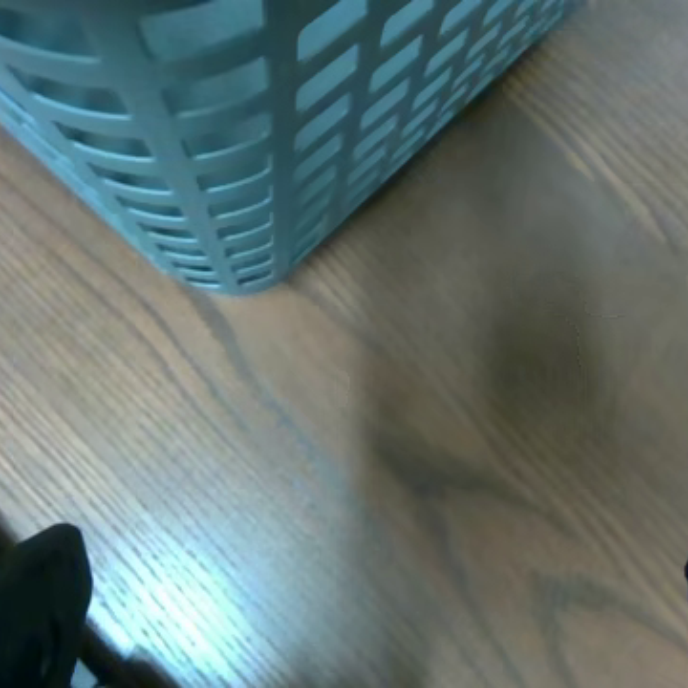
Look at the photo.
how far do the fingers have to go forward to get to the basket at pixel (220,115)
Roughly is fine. 10 cm
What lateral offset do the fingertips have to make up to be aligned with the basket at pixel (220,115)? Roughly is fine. 4 cm to the left
